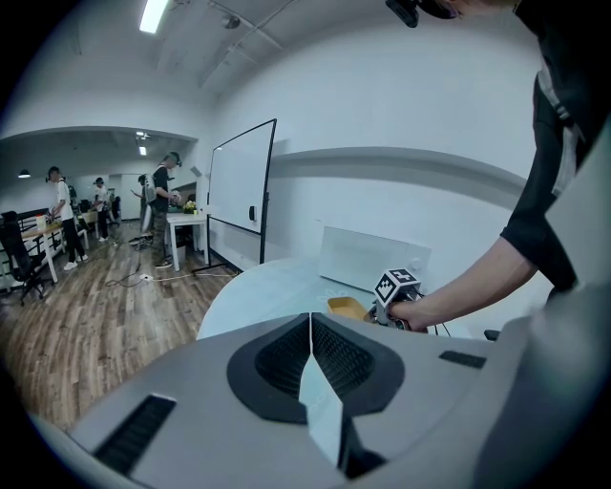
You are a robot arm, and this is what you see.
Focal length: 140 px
Tell me whether the spot at pixel (306,229) is closer to the camera than the container seen at (345,307). -> No.
Compute the norm of the vector from the spot at pixel (395,184) to the container seen at (345,307). -> About 0.787 metres.
Depth estimate for the spot at pixel (395,184), please. -> About 0.783 metres.
Compute the depth of the spot at pixel (266,287) in camera coordinates. -> About 0.552 metres.
Is the spot at pixel (351,227) less than 0.6 metres from the camera? -> No.
How much distance lies between the spot at pixel (216,186) and the spot at pixel (266,287), point to point? -> About 1.546 metres.
Find the depth of the spot at pixel (216,186). -> About 1.471 metres.
